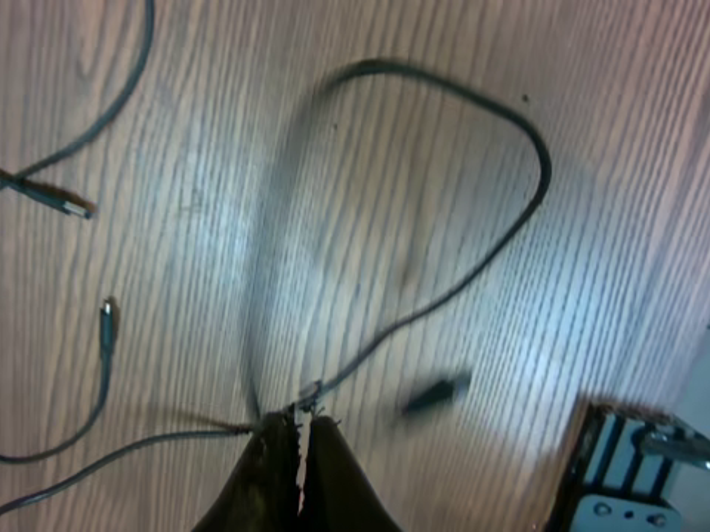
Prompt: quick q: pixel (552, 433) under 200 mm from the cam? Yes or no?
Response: no

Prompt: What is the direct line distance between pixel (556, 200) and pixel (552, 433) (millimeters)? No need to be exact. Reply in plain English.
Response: Best guess: 161 mm.

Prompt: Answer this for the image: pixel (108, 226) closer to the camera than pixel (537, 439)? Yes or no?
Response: yes

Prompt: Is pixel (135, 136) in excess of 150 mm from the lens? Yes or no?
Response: yes

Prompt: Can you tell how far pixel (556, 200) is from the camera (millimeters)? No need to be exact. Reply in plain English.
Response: I'd say 310 mm.

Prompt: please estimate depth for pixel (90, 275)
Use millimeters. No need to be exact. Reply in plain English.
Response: 296 mm from the camera.

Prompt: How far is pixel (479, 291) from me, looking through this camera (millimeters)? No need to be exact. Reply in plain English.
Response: Somewhere near 319 mm.

